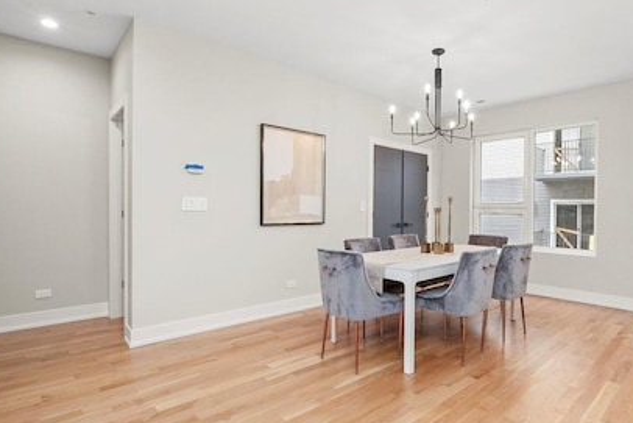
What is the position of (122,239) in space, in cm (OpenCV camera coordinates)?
(-197, 31, 440)

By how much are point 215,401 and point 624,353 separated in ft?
10.1

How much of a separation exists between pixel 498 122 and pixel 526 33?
7.70 ft

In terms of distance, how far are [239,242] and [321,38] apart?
6.95 feet

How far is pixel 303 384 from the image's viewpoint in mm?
2501

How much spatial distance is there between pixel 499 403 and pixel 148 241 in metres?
3.01

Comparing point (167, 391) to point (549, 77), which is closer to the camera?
point (167, 391)

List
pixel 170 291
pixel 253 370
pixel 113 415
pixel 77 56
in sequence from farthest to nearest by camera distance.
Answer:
pixel 77 56 > pixel 170 291 > pixel 253 370 > pixel 113 415

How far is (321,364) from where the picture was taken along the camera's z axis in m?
2.80

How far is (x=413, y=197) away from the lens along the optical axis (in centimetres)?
567

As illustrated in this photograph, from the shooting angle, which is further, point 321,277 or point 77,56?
point 77,56

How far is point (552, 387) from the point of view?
86.7 inches

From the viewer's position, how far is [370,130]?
5.04 metres

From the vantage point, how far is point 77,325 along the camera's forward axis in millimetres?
4111

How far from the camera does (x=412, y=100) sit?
5.25 metres

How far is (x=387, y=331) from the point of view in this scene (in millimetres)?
3490

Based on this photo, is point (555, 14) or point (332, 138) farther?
point (332, 138)

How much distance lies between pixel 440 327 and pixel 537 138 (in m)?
3.10

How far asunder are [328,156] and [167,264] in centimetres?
211

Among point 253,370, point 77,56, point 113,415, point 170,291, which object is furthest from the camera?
point 77,56

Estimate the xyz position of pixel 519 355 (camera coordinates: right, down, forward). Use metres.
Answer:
(1.63, 1.14, 2.74)

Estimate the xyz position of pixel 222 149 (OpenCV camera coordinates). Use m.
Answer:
(-0.85, -0.60, 3.88)

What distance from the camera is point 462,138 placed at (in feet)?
16.7
